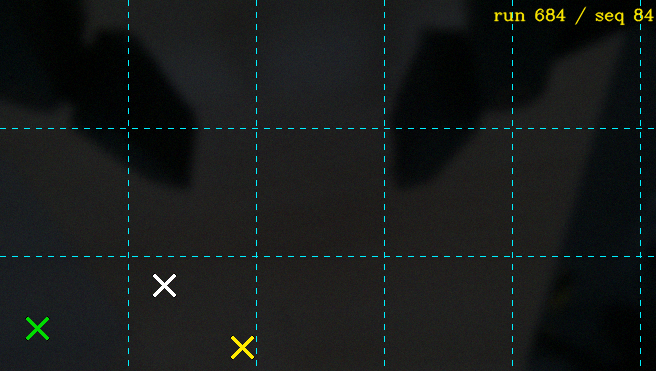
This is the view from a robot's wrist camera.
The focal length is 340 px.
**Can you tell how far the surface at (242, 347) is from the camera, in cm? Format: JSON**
{"result_cm": 22.3}

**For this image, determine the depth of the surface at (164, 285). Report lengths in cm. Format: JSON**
{"result_cm": 19.2}

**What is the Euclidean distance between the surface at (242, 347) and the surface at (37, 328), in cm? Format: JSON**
{"result_cm": 12.3}

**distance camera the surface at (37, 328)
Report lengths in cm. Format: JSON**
{"result_cm": 20.4}

